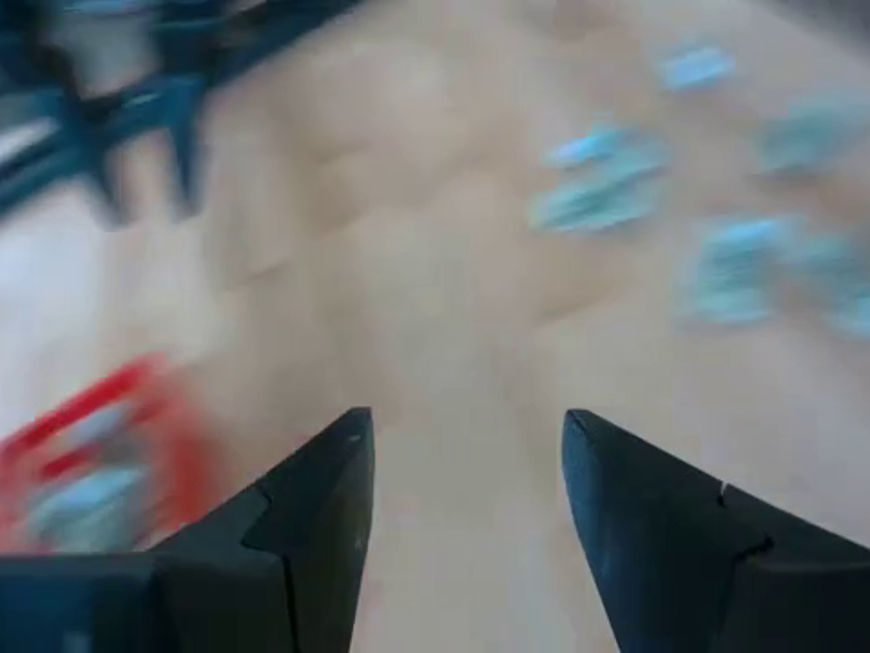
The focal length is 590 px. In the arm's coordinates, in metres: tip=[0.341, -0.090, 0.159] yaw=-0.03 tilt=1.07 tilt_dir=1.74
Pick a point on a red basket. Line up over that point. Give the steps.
Red basket: at (19, 468)
Going straight down, the gripper lands at: (585, 622)
Offset right in the image ≈ -0.275 m
Offset up in the image ≈ 0.085 m
Image right, in the arm's axes = (cos(yaw), sin(yaw)) = (cos(-0.03), sin(-0.03)) = (1.000, -0.030)
Image up, in the arm's axes = (-sin(yaw), cos(yaw)) = (0.030, 1.000)
Move = offset right × image right + offset up × image up = -0.275 × (1.000, -0.030) + 0.085 × (0.030, 1.000) = (-0.272, 0.093) m
Target = tip + move = (0.341, -0.090) + (-0.272, 0.093) = (0.069, 0.003) m
Distance to move = √((-0.272)² + 0.093²) = 0.287 m
Lined up to begin with (within 0.02 m)? 0.287 ≥ 0.02, so no
